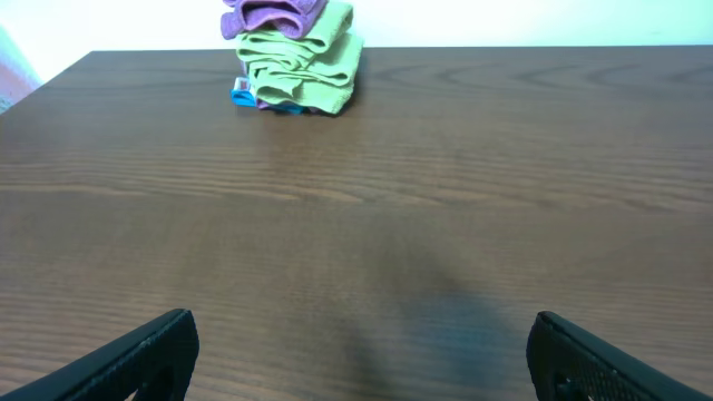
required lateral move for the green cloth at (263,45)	left
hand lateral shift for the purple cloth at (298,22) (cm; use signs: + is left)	+6.5
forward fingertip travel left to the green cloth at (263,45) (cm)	36.8
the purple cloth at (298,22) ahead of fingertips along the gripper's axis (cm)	35.7
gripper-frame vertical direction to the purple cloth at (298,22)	up
